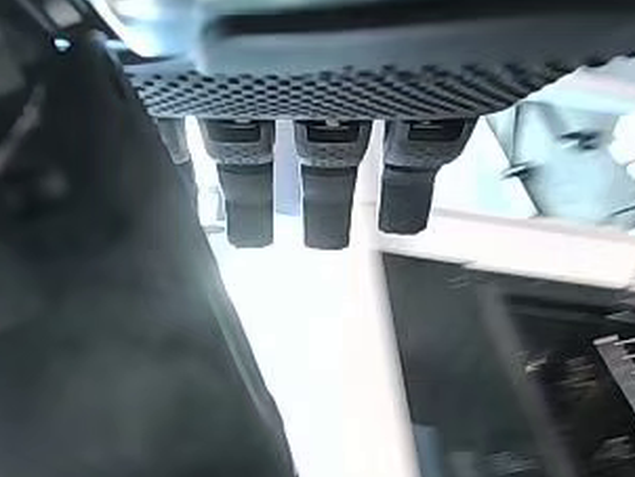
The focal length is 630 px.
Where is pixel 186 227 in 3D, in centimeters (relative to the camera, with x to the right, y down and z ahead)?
(-1.3, -0.1, 6.2)

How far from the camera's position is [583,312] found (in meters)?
0.548

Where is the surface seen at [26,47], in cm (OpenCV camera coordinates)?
(-2.3, -1.5, 5.1)

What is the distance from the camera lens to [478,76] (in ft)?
0.234

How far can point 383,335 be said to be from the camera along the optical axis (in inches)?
17.35

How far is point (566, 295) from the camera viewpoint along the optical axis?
561mm

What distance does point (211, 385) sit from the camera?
63mm

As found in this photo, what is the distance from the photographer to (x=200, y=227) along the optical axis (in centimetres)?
6.5

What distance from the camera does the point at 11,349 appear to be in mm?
51

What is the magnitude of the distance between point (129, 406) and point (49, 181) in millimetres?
21

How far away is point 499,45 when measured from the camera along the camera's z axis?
6.0cm

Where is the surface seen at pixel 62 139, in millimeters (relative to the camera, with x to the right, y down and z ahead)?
(-21, -8, 52)

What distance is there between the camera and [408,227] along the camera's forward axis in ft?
0.522
